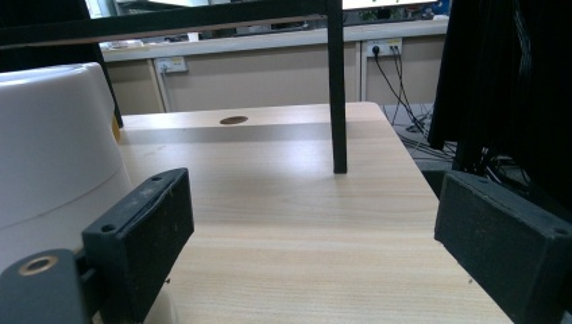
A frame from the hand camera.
The distance from the camera to pixel (29,56) is 1.240 m.
The distance from the camera to pixel (61,56) is 1.251 m.
The distance from the camera to pixel (209,170) is 0.418 m.
The distance from the camera to pixel (313,141) is 0.486 m.
The distance from the camera to pixel (505,301) is 0.070 m.
The distance from the camera to pixel (432,65) is 1.466 m.
The estimated distance from pixel (432,65) to pixel (505,301) is 1.639 m.
Pixel (108,307) sits 0.063 m from the camera.
